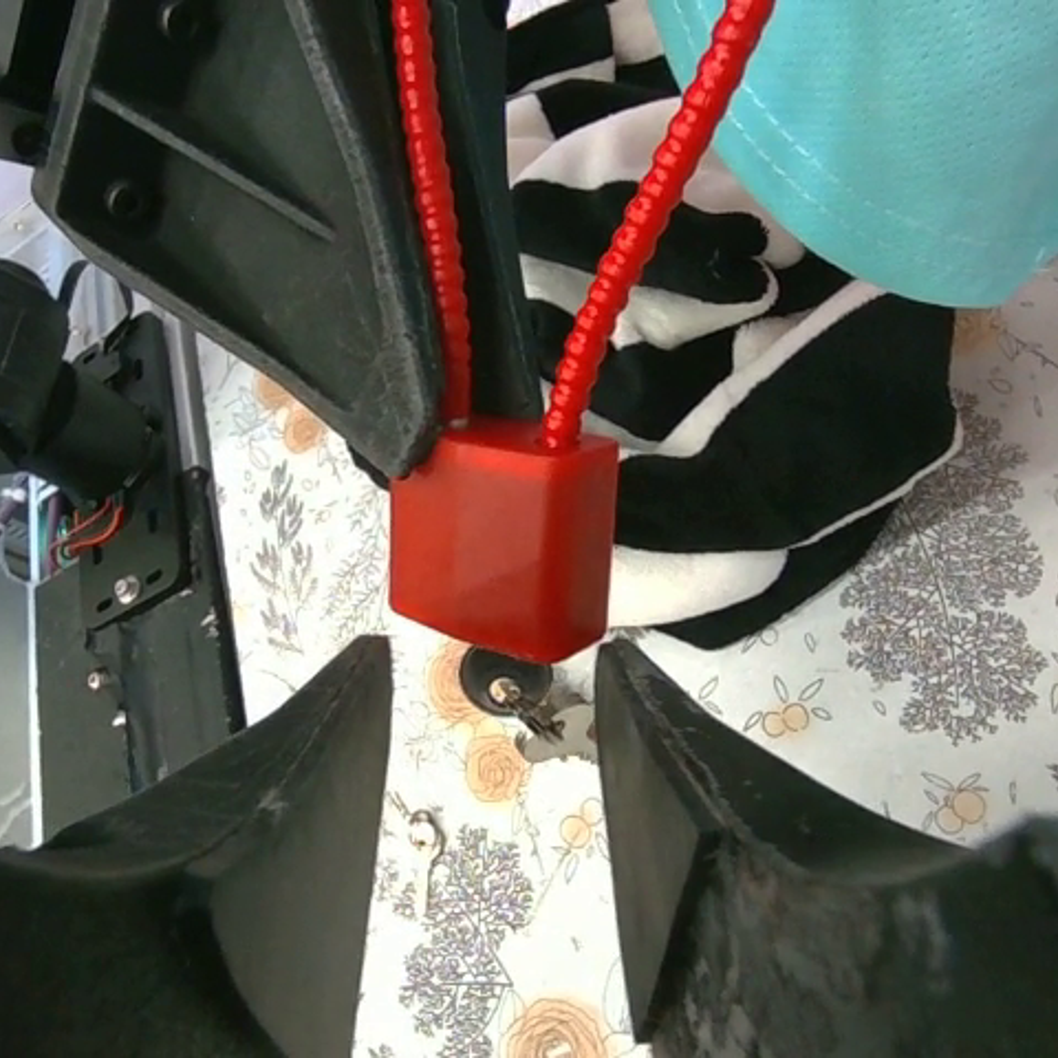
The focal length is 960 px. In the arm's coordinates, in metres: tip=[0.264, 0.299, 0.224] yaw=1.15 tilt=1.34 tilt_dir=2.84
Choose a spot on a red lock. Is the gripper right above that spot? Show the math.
Red lock: pixel (505, 505)
Where the gripper would land: (493, 657)
Error right in the picture ≈ 0.013 m
Error up in the picture ≈ 0.013 m
Picture right, in the arm's axes = (cos(yaw), sin(yaw)) = (cos(1.15), sin(1.15)) = (0.408, 0.913)
Picture up, in the arm's axes = (-sin(yaw), cos(yaw)) = (-0.913, 0.408)
Move = error right × picture right + error up × picture up = 0.013 × (0.408, 0.913) + 0.013 × (-0.913, 0.408) = (-0.007, 0.017) m
Target = tip + move = (0.264, 0.299) + (-0.007, 0.017) = (0.257, 0.316) m
Distance to move = √((-0.007)² + 0.017²) = 0.018 m
Lined up (within 0.02 m)? 0.018 < 0.02, so yes
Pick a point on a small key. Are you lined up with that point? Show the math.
Small key: pixel (422, 825)
Where the gripper would land: (493, 657)
Error right in the picture ≈ -0.139 m
Error up in the picture ≈ 0.012 m (measured in the arm's xy plane; from this camera angle, the point appears below the landing spot)
Picture right, in the arm's axes = (cos(yaw), sin(yaw)) = (cos(1.15), sin(1.15)) = (0.408, 0.913)
Picture up, in the arm's axes = (-sin(yaw), cos(yaw)) = (-0.913, 0.408)
Move = error right × picture right + error up × picture up = -0.139 × (0.408, 0.913) + 0.012 × (-0.913, 0.408) = (-0.068, -0.122) m
Target = tip + move = (0.264, 0.299) + (-0.068, -0.122) = (0.196, 0.177) m
Distance to move = √((-0.068)² + (-0.122)²) = 0.140 m
Lined up (within 0.02 m)? 0.140 ≥ 0.02, so no
